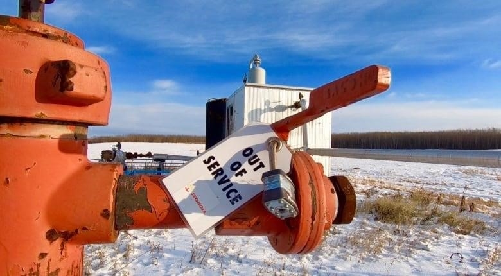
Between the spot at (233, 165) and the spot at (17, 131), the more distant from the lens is the spot at (233, 165).
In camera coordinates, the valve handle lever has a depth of 19.2 in.
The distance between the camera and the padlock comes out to 18.2 in.
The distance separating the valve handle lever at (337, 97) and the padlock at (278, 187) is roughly 4.7 in.
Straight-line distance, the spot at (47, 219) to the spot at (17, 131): 4.0 in.
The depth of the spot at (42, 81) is 17.5 in.
